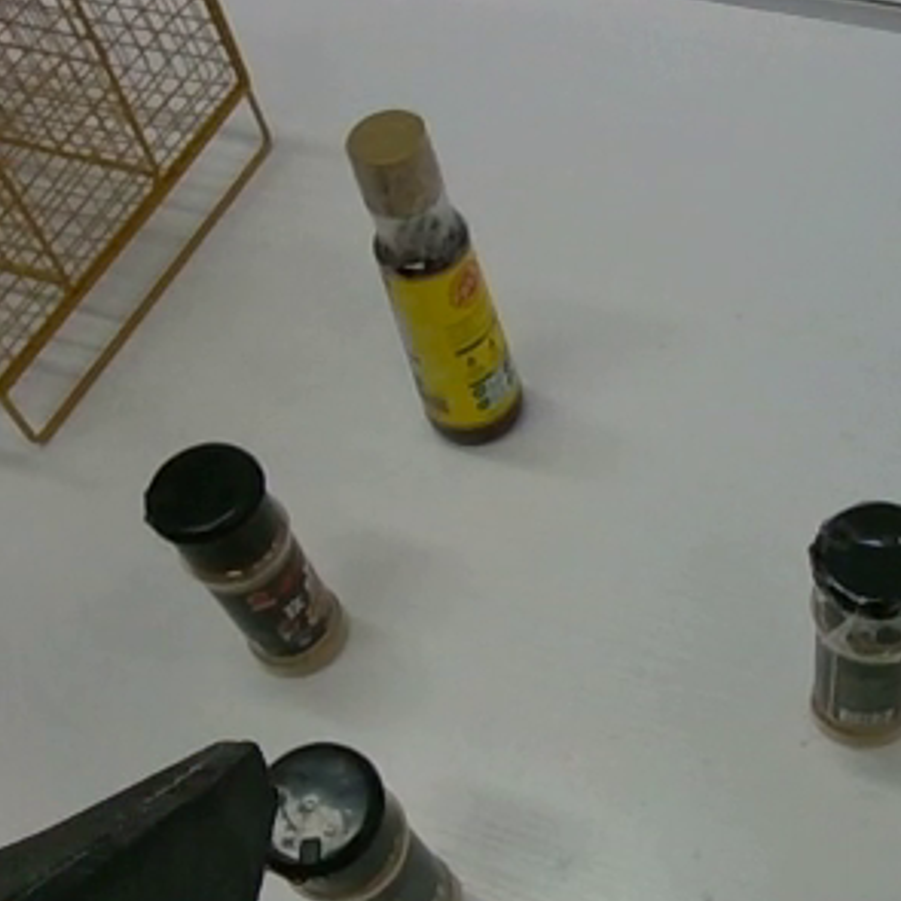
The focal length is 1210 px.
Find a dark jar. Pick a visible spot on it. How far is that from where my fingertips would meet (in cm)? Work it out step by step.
Where the fingertips would meet: at (622, 769), depth ≈ 14.9 cm
Dark jar: at (209, 499), depth ≈ 39.8 cm
Forward = object depth - fingertip depth = 39.8 - 14.9 = 24.9 cm
Right of the fingertips ≈ -13.7 cm
Down from the fingertips ≈ -5.4 cm
Total distance = √(forward² + right² + down²) = √(24.9² + (-13.7)² + (-5.4)²) = 28.9 cm
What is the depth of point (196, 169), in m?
0.638
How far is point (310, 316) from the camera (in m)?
0.577
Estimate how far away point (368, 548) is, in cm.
50.7
